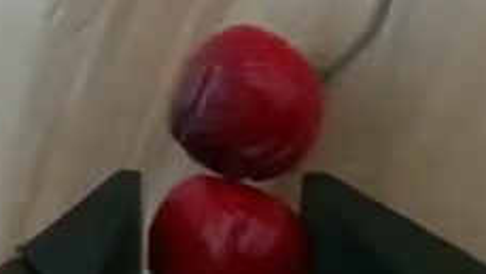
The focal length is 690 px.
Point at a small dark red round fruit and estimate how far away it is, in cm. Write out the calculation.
Position in the image: (247, 109)
Edge pixels: (222, 172), (277, 34)
Size in pixels = √((277 − 222)² + (172 − 34)²) = 149 px
Real size ≈ 2.2 cm
Depth = focal length × real size ÷ size in pixels = 690 × 2.2 ÷ 149 = 10.2 cm
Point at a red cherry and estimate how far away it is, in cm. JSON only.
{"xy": [228, 255], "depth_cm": 9.4}
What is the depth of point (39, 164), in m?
0.118
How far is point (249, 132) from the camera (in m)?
0.096
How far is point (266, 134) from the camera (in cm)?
9.6
